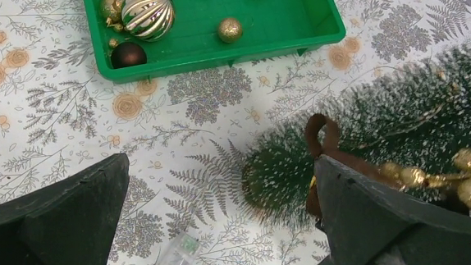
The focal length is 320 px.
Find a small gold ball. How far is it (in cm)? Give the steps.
Position in the image: (230, 28)
Edges: (224, 19), (235, 41)
Size in pixels = √((235 − 224)² + (41 − 19)²) = 25 px
Actual size ≈ 3.7 cm
Distance from the camera = focal length × actual size / size in pixels = 320 × 3.7 / 25 = 47.4 cm
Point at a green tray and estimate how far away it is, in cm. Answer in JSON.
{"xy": [294, 18], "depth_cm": 55.5}
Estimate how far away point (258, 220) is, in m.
0.449
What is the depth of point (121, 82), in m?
0.451
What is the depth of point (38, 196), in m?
0.092
